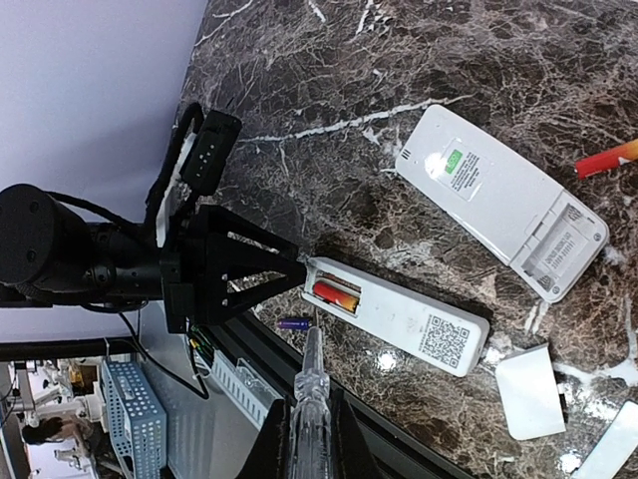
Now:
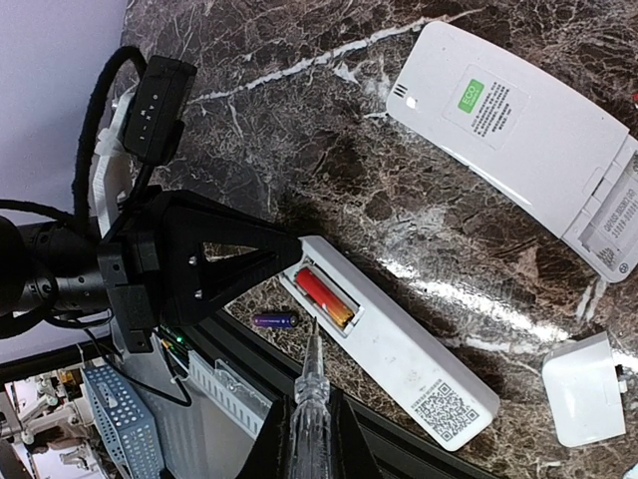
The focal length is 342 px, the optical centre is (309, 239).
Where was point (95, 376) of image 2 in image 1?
[116, 370]
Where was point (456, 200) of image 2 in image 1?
[439, 236]
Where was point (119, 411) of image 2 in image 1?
[134, 404]
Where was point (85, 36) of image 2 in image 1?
[154, 64]
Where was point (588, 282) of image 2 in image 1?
[534, 303]
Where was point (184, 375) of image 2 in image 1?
[206, 373]
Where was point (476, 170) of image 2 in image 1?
[451, 214]
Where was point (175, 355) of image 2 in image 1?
[201, 355]
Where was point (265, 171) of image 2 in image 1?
[303, 204]
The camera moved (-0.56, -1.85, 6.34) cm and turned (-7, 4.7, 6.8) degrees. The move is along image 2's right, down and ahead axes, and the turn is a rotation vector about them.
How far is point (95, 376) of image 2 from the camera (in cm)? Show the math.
Match in image 1: (116, 370)
Lens distortion: too large to triangulate
Depth by eye ~ 55.7 cm
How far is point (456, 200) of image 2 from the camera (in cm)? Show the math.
Match in image 1: (439, 236)
Lens distortion: too large to triangulate
Depth by eye ~ 15.6 cm
